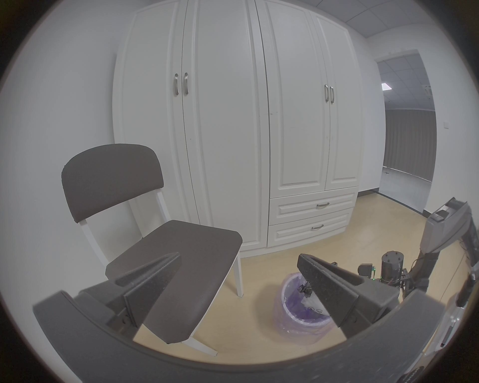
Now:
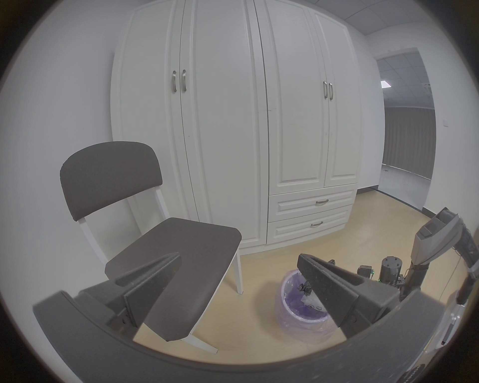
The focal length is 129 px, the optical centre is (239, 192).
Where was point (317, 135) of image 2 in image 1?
[318, 138]
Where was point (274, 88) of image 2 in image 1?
[275, 92]
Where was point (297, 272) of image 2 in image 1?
[297, 275]
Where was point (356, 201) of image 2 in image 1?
[357, 203]
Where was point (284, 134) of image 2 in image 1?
[285, 138]
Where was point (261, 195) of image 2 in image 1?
[261, 198]
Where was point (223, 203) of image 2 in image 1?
[224, 206]
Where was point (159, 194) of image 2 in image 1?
[160, 196]
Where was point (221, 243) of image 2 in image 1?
[222, 246]
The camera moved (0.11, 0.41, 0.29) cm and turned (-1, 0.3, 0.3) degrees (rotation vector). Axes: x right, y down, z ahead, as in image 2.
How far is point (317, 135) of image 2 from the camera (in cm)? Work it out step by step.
Match in image 1: (318, 138)
Lens distortion: too large to triangulate
Depth by eye ≈ 63.1 cm
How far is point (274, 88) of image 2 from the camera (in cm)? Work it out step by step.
Match in image 1: (275, 92)
Lens distortion: too large to triangulate
Depth by eye ≈ 51.5 cm
